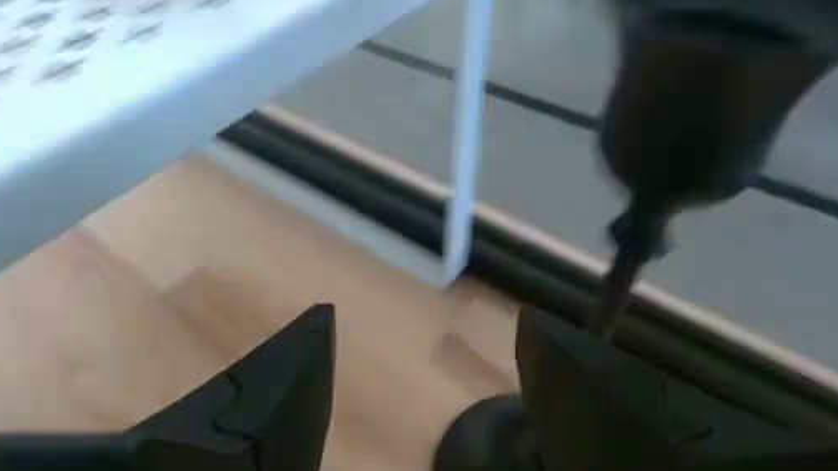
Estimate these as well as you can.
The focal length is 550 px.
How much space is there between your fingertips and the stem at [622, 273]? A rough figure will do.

0.04 m.

